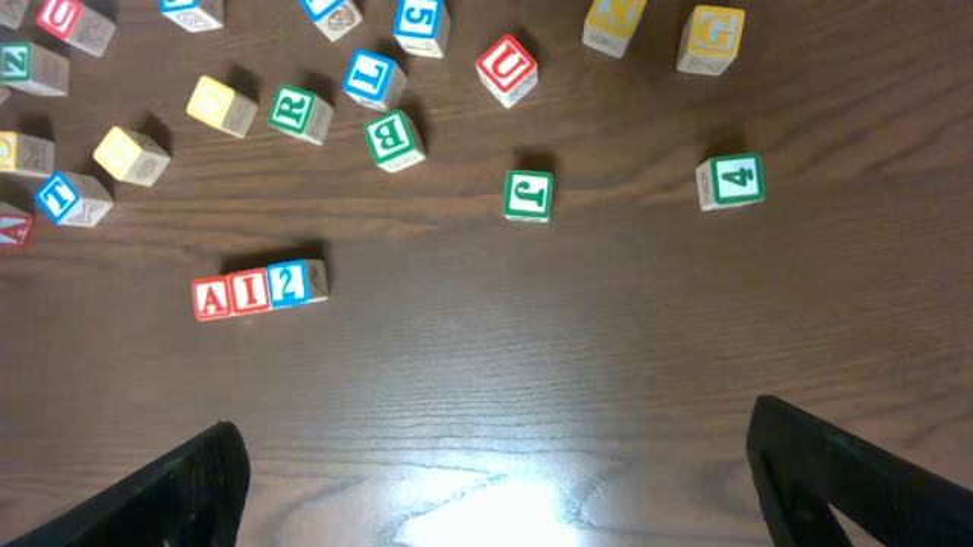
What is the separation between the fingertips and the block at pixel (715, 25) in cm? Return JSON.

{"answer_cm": 31.6}

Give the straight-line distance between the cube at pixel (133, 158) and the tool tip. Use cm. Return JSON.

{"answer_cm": 38.7}

